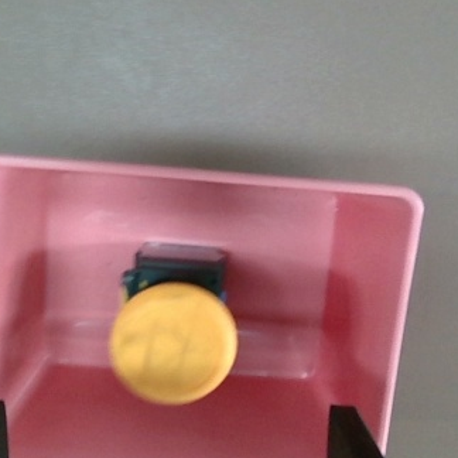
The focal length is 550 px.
three-part gripper move to the button at <173, 345> - 0.0 cm right / 2.1 cm up / 0.6 cm forward
